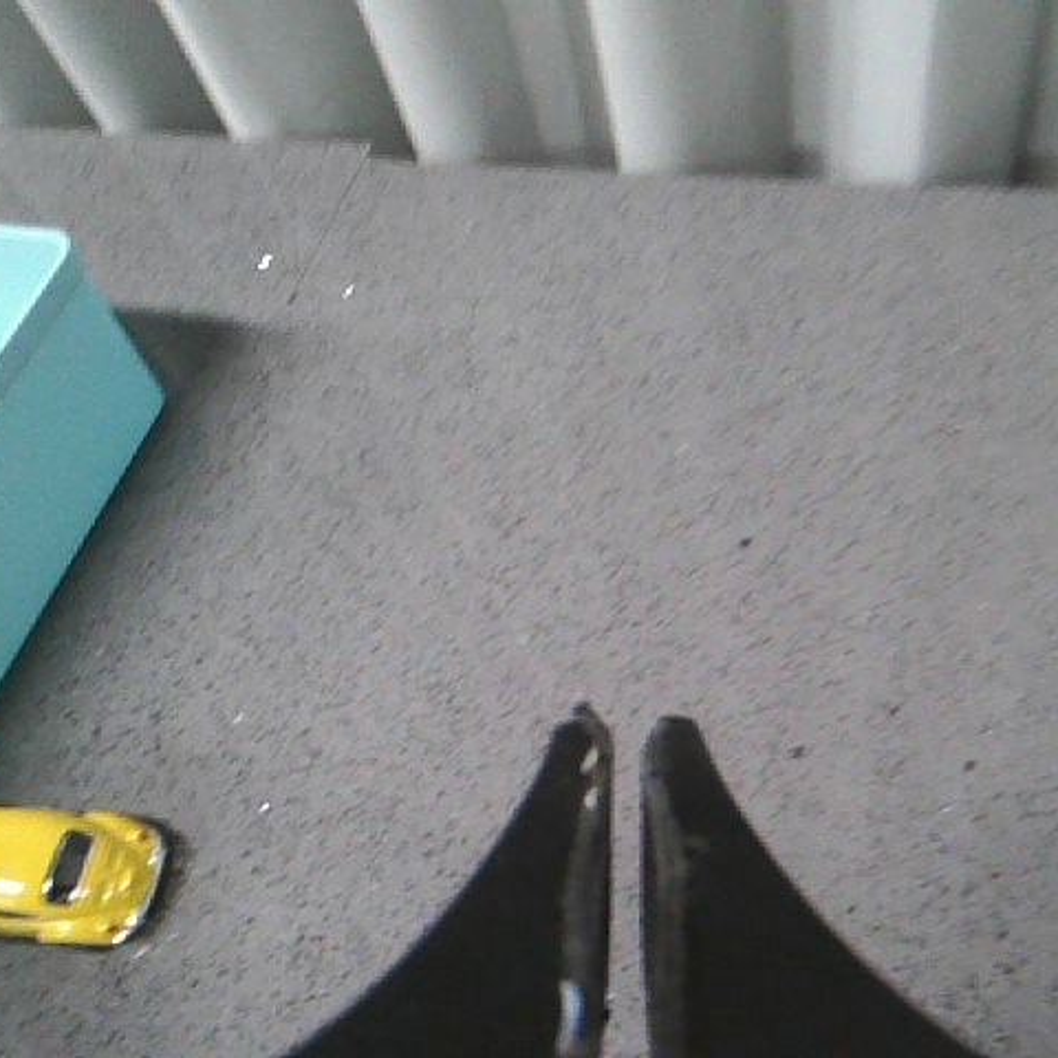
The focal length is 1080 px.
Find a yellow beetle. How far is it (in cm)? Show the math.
Position in the image: (47, 876)
Edge pixels: (24, 938), (36, 809)
Apparent size = sqrt((36 - 24)^2 + (938 - 809)^2) = 130 px
True size: about 4.5 cm
Distance = focal length * true size / apparent size = 1080 * 4.5 / 130 = 37.4 cm
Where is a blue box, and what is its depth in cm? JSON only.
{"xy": [27, 395], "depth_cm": 45.1}
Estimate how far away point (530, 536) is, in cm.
46.9
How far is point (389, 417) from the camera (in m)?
0.521
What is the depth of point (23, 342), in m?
0.443
